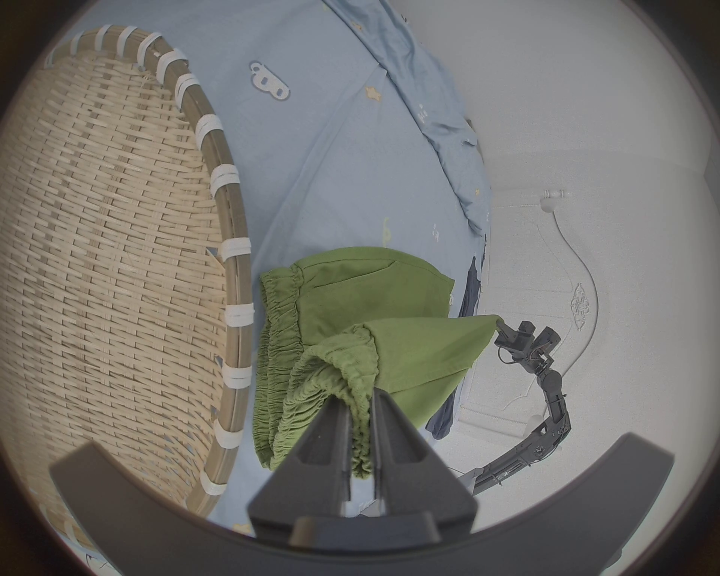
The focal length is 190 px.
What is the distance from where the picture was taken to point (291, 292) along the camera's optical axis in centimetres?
15.0

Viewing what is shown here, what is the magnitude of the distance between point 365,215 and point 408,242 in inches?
4.60

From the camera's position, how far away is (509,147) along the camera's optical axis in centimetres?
107.7

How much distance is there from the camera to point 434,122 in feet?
1.163

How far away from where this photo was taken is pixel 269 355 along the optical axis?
140 millimetres

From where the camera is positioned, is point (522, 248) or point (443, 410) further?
point (522, 248)

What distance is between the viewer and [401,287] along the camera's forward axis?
0.276 m

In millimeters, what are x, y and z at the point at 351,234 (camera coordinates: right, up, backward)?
(-9, 62, -220)

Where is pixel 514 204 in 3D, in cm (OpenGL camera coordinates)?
(97.4, 52.7, -96.8)

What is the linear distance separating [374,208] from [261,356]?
21.7 centimetres

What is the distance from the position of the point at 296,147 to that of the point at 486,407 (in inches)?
46.77

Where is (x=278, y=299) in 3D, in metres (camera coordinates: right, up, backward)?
(-0.062, -0.009, -0.142)

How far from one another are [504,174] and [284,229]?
1726 mm

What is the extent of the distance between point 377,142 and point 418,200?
0.470ft

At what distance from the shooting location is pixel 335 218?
0.200m

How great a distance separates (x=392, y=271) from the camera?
0.255m

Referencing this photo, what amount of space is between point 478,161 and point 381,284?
729 mm

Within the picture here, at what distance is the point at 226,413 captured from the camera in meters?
0.060

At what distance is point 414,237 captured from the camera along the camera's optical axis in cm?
34.0

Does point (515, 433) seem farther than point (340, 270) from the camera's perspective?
Yes

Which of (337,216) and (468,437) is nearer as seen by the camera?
(337,216)

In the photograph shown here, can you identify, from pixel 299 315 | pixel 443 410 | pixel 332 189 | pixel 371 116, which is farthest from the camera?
pixel 443 410

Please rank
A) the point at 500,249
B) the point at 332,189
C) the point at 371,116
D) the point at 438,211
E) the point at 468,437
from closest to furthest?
the point at 332,189
the point at 371,116
the point at 438,211
the point at 468,437
the point at 500,249
